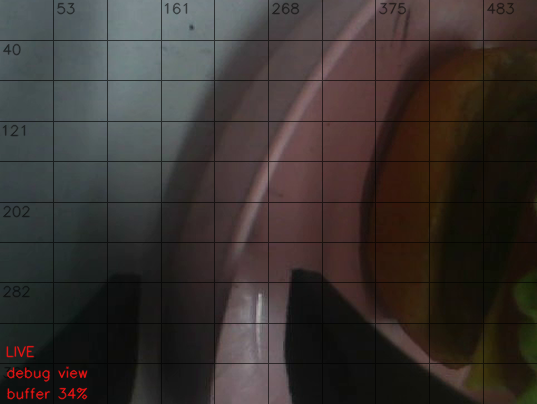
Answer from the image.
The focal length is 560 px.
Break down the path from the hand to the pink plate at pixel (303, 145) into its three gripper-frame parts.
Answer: Right by 0.024 m, up by 0.025 m, forward by 0.038 m
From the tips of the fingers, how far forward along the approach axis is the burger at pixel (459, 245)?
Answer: Approximately 0.031 m
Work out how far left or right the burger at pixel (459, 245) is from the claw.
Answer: Right by 0.067 m
